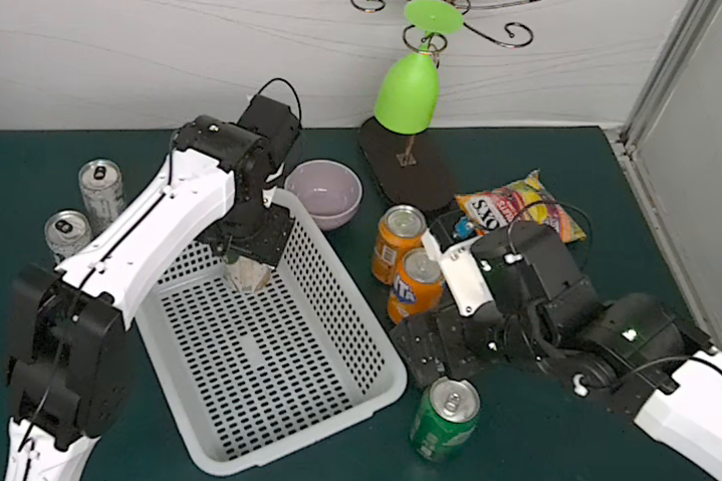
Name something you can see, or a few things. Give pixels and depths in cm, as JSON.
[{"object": "orange Fanta can", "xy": [401, 227], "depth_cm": 99.0}, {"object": "white perforated plastic basket", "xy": [262, 363], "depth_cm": 96.7}, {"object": "orange Schweppes can", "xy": [414, 292], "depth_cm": 93.8}, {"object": "green soda can", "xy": [446, 417], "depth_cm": 81.2}, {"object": "black scrolled metal rack", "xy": [443, 10], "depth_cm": 94.7}, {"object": "pink ceramic cup", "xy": [332, 192], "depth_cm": 113.0}]
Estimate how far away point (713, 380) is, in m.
0.477
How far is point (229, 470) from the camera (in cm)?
77.9
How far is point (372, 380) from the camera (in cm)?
90.4
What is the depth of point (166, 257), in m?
0.619
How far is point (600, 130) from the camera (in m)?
1.284
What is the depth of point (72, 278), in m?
0.571
